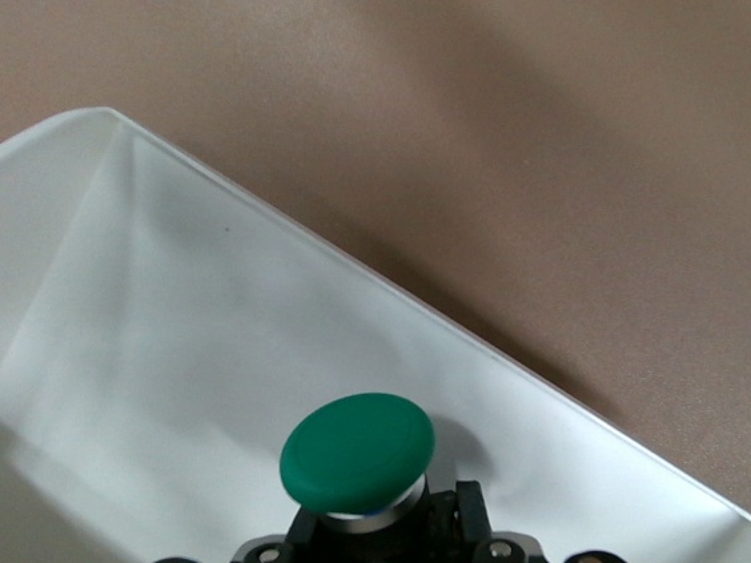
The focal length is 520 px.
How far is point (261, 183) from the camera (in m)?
0.257
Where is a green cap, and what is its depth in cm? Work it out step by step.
Location: (360, 451)
Endpoints: (283, 479), (432, 430)
Size in the image = √((432 − 283)² + (479 − 430)²) = 157 px
Physical size ≈ 3.8 cm
Distance from the camera = focal length × physical size / size in the image = 520 × 3.8 / 157 = 12.6 cm
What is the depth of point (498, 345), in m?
0.244
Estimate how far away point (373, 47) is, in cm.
24.4
